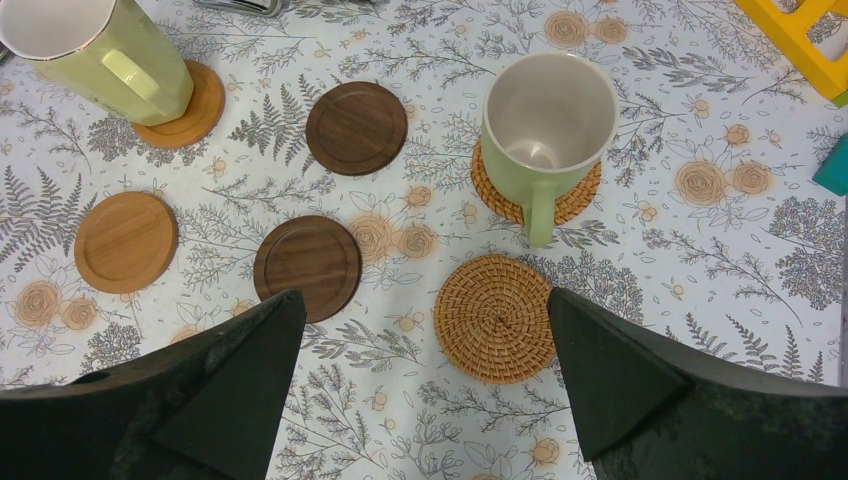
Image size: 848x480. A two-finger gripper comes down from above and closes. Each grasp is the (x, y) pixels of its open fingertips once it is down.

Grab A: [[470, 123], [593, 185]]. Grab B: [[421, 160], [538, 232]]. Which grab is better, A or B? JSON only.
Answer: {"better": "A", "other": "finger_hits_object"}

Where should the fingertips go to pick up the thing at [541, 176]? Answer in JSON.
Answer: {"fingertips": [[473, 117], [593, 182]]}

